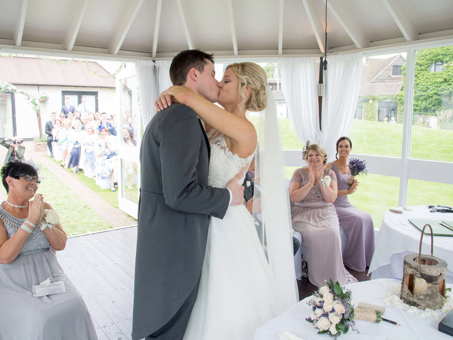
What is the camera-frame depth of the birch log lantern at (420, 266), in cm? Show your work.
Opposite edges: (428, 223), (420, 308)
Physical span across the line of sight: about 39.4 cm
Apparent span = sqrt((428 - 420)^2 + (308 - 223)^2) = 85 px
Focal length: about 330 px
Distance = focal length * physical span / apparent span = 330 * 39.4 / 85 = 153.0 cm
